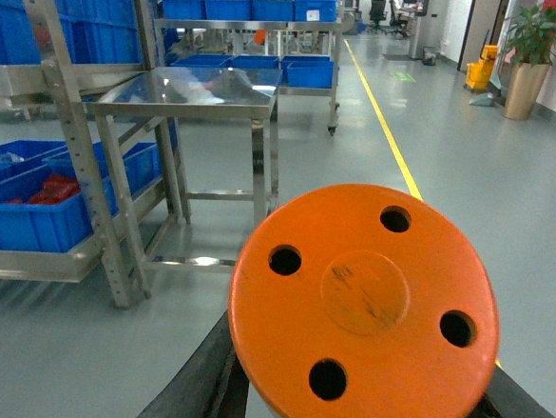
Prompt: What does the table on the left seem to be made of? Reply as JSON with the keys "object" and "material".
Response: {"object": "table", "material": "metal"}

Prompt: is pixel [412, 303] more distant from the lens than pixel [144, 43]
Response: no

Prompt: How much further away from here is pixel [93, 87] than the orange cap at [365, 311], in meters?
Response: Around 1.136 meters, I think.

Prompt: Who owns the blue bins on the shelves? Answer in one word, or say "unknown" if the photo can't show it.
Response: Unknown

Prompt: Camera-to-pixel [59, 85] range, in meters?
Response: Somewhere near 1.034 meters.

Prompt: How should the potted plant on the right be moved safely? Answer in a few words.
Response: Hold the pot, keep it upright

